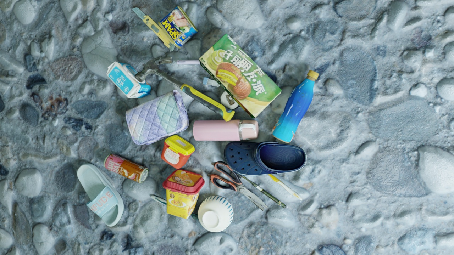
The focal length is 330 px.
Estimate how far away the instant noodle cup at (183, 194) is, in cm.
105.1
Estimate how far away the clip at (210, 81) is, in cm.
103.2
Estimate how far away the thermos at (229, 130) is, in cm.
100.2
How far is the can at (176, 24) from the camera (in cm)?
102.1
